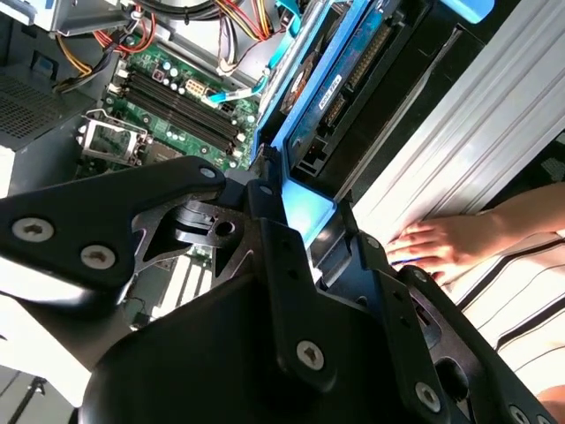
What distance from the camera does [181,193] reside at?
9.4 centimetres

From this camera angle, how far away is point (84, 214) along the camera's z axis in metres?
0.073

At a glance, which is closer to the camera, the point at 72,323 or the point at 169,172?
the point at 72,323

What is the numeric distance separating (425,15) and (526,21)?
352 mm

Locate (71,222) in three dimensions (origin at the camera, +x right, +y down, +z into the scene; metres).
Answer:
(-0.042, 0.002, 0.069)

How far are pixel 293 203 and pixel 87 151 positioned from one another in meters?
0.351

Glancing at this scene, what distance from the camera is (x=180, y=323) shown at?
2.55 inches

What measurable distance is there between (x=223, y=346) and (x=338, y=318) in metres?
0.031

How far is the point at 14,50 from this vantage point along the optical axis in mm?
377

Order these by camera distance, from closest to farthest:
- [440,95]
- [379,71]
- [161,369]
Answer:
[161,369]
[379,71]
[440,95]

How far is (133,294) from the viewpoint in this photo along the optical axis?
1.316 feet

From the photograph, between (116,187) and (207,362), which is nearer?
(207,362)

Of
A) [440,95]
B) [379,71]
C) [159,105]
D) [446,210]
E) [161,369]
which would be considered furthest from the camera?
[446,210]

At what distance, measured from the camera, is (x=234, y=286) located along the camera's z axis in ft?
0.258

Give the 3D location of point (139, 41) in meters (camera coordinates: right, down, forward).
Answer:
(-0.145, -0.173, 0.353)

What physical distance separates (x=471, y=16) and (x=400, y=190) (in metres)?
0.376

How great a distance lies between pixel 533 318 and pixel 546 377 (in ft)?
0.331

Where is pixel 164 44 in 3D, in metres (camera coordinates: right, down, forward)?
(-0.125, -0.179, 0.374)

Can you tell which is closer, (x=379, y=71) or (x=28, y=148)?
(x=379, y=71)

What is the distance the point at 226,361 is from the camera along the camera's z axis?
6.3 cm

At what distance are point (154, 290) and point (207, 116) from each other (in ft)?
0.728

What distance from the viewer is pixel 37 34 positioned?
1.208ft

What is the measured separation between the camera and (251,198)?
0.355 feet
